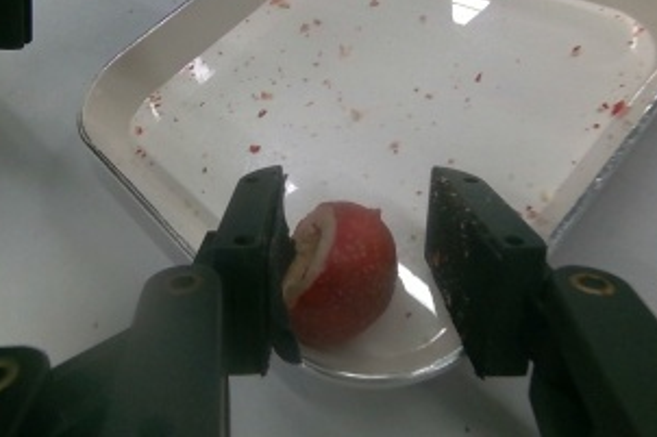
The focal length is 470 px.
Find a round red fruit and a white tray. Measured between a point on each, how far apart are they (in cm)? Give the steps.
Round red fruit: at (340, 281), depth ~ 8.1 cm
White tray: at (405, 44), depth ~ 15.9 cm
Gap across the image ~ 6.8 cm
Depth gap = 15.9 - 8.1 = 7.8 cm
Distance = sqrt(gap across the image**2 + depth gap**2) = sqrt(6.8**2 + 7.8**2) = 10.3 cm
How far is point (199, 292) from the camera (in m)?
0.06
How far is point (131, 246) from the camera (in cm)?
14.3
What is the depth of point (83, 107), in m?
0.16
